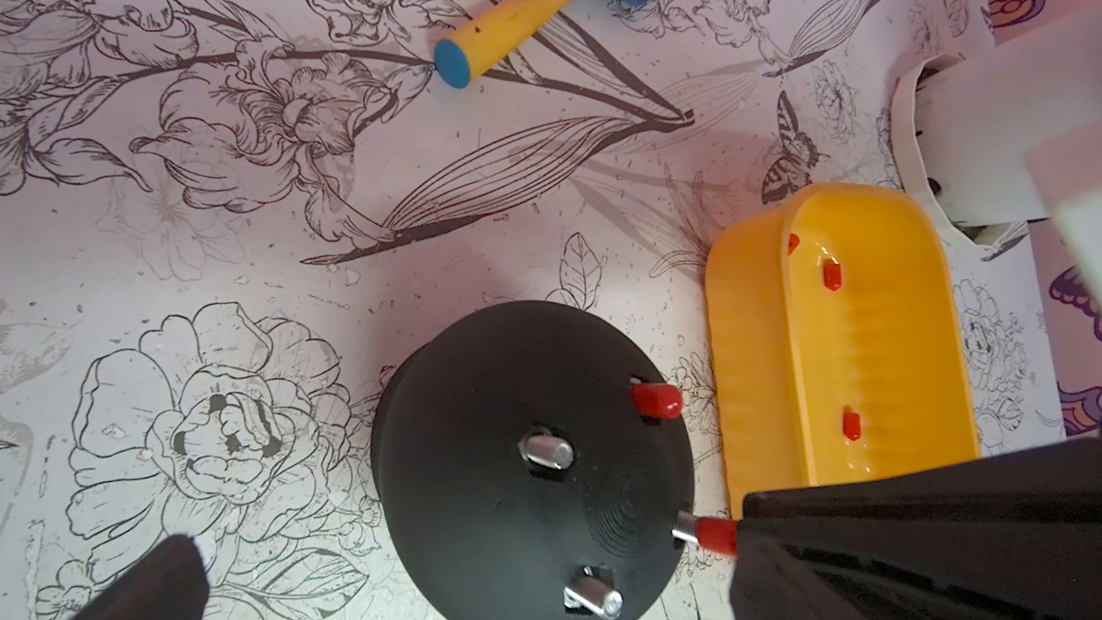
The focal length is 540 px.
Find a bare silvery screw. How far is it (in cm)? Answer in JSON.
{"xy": [586, 592], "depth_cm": 15.4}
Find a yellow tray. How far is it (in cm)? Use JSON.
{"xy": [817, 354], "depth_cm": 38.8}
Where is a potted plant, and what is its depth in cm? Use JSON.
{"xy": [1007, 104], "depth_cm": 41.1}
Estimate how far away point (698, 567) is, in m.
0.319
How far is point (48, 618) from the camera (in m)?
0.193
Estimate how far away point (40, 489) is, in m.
0.197
